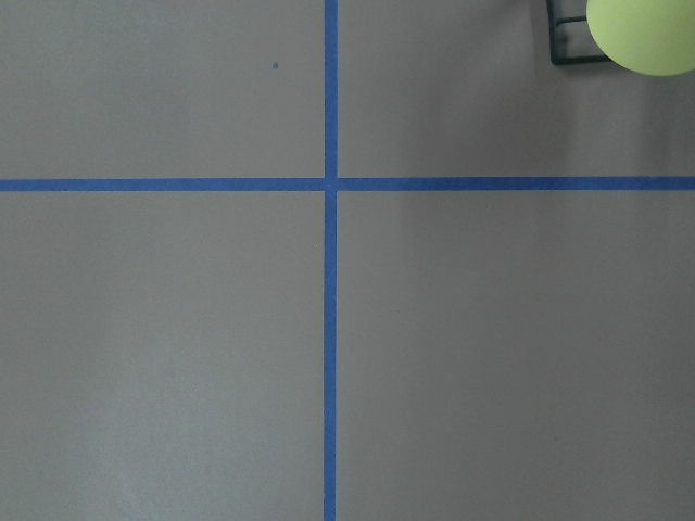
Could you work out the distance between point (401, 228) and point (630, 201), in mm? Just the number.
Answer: 167
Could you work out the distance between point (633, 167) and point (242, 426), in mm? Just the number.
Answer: 366
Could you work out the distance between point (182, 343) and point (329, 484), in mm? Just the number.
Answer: 170
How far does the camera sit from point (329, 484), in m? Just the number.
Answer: 0.420
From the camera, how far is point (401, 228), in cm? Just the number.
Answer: 39.2
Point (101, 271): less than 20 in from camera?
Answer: yep
